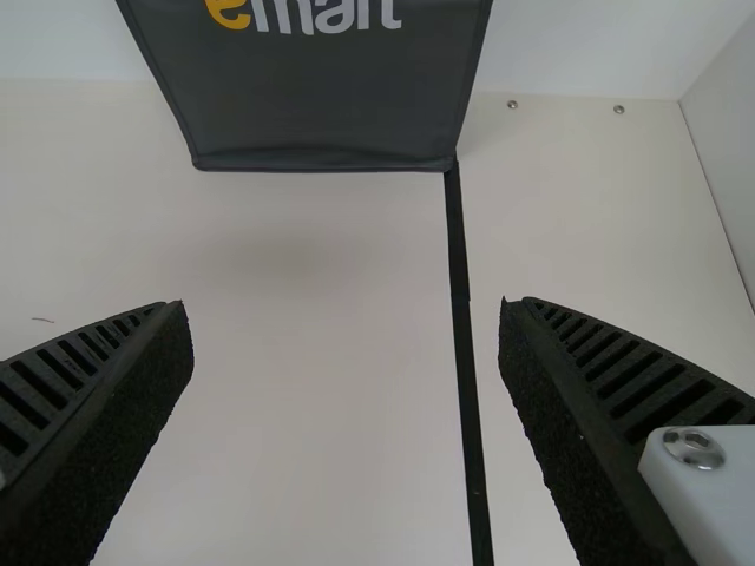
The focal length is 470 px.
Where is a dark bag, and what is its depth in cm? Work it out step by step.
Pixel: (276, 85)
Opposite edges: (159, 85), (471, 85)
Apparent size = 471 - 159 = 312 px
True size ≈ 28.9 cm
Depth = focal length · true size / apparent size = 470 · 28.9 / 312 = 43.5 cm
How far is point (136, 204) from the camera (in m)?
0.503
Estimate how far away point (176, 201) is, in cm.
50.7
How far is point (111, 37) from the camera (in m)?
0.527
